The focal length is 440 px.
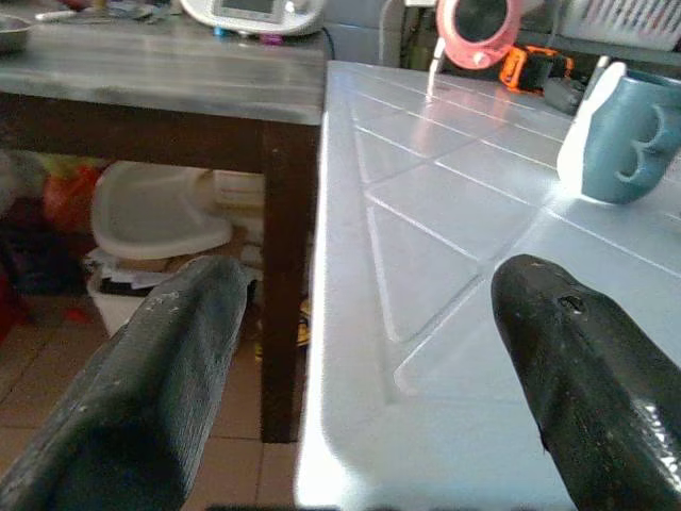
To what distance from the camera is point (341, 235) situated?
253 mm

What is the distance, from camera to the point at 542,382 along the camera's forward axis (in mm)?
79

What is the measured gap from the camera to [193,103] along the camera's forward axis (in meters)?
0.454

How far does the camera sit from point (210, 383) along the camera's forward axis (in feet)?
0.261

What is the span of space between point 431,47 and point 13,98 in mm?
767

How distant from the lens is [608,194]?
0.329m

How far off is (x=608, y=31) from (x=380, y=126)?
0.543 meters

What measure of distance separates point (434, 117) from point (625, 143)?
0.766 ft

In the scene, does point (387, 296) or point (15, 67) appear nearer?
point (387, 296)

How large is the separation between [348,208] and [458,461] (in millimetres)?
177

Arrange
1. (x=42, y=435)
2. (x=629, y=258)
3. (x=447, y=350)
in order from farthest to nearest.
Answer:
(x=629, y=258) > (x=447, y=350) > (x=42, y=435)

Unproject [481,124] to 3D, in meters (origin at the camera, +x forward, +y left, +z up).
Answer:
(0.503, -0.162, 0.151)

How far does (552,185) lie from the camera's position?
1.192ft

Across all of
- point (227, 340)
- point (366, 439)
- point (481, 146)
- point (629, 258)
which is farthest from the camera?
point (481, 146)

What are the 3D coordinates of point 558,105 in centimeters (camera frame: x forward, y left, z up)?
(62.3, -31.2, 21.4)

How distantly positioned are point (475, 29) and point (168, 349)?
2.486ft

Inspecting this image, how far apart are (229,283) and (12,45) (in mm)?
596

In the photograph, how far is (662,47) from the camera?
2.405 ft

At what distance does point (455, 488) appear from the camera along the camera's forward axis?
13.1 cm

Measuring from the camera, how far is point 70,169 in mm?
1006

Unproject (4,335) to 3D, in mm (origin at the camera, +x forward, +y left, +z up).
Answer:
(991, 787, -193)

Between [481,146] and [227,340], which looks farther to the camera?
[481,146]
